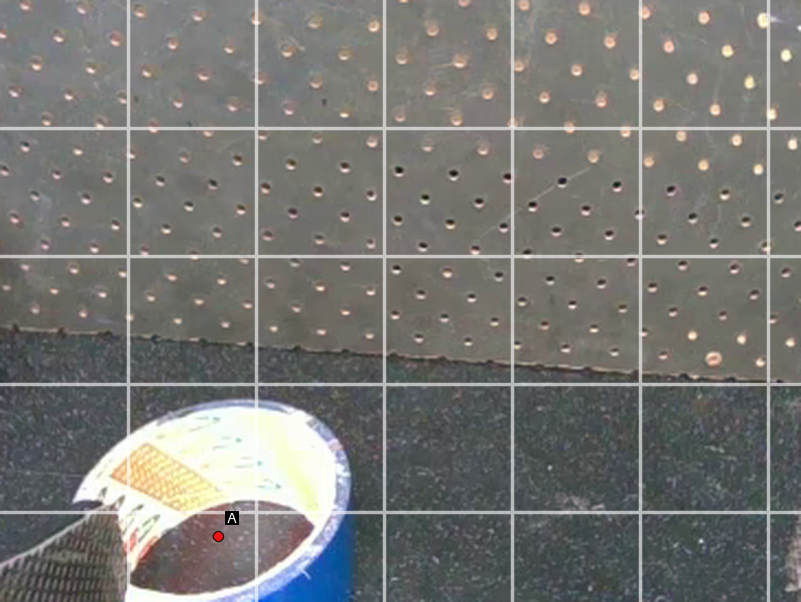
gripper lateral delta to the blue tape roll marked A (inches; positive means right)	-4
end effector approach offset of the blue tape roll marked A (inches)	5
